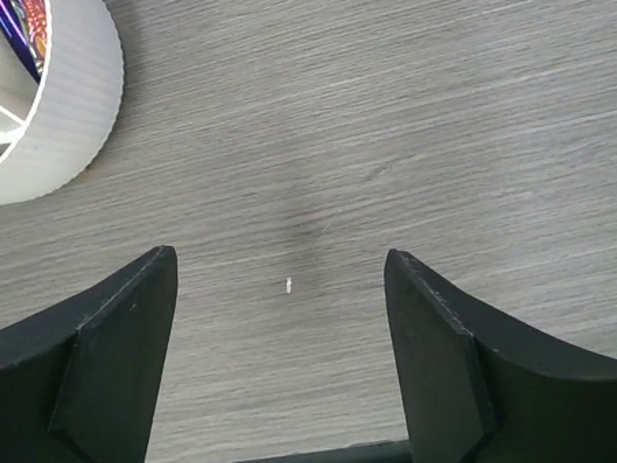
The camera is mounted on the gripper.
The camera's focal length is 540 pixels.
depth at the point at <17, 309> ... 32.9 centimeters
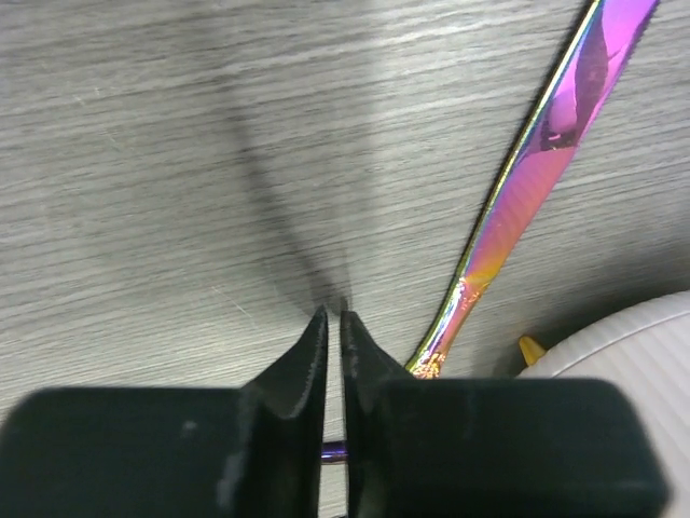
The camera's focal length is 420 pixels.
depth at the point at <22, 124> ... 8.6 centimeters
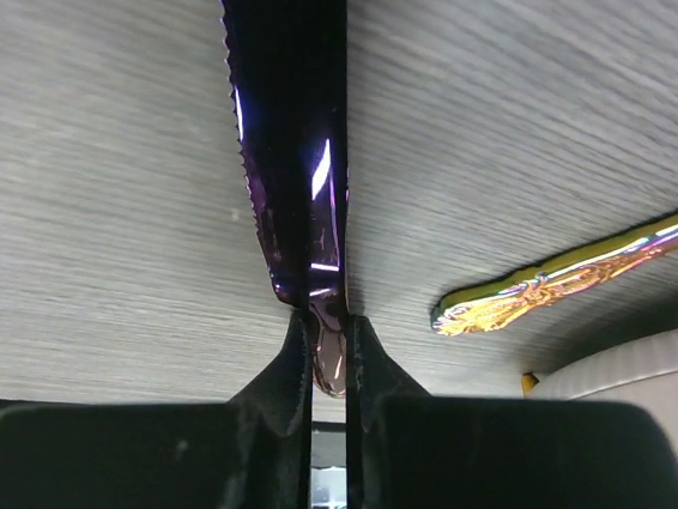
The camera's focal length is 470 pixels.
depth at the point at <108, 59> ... 6.9 centimeters
